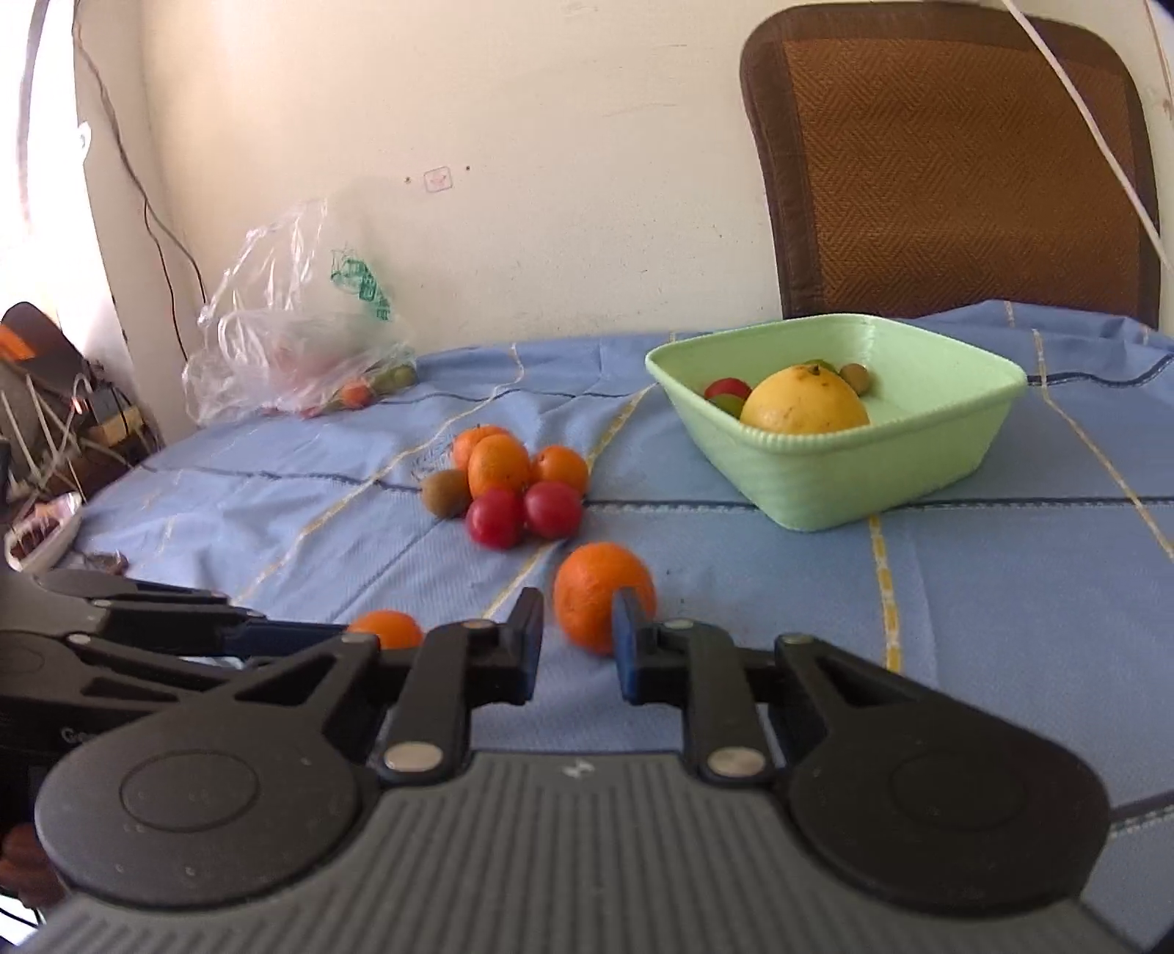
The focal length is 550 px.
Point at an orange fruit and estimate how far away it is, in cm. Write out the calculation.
Pixel: (556, 461)
Edge pixels: (533, 460), (589, 475)
Size in pixels = sqrt((589 - 533)^2 + (475 - 460)^2) = 58 px
Real size: about 3.0 cm
Depth = focal length * real size / size in pixels = 550 * 3.0 / 58 = 28.4 cm
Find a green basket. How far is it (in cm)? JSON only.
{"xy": [853, 465], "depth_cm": 19.5}
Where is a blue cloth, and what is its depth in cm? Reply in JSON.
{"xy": [1033, 574], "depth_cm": 16.0}
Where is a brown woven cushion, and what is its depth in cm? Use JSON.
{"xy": [935, 170], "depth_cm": 31.1}
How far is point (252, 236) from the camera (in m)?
0.469
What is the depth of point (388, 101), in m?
0.470
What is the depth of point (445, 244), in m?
0.541
